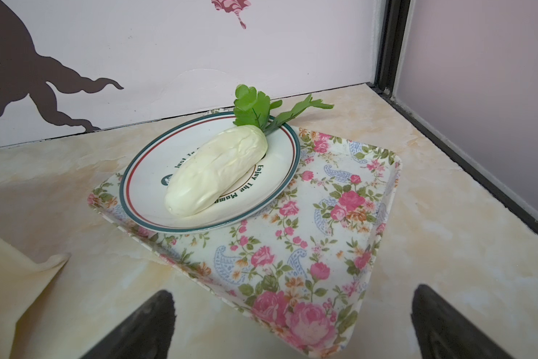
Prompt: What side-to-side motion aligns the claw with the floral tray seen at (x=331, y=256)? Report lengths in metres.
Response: right: 0.032 m

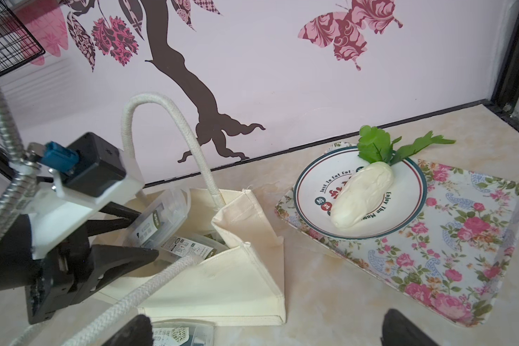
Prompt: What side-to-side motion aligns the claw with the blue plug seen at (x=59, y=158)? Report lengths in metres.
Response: left: 0.136 m

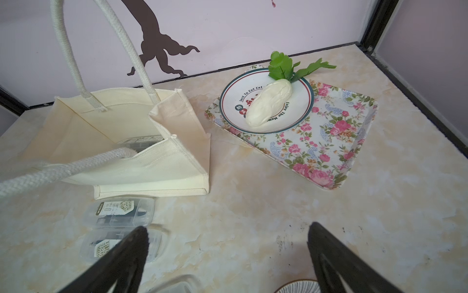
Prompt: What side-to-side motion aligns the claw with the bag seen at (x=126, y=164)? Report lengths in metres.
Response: left: 0.131 m

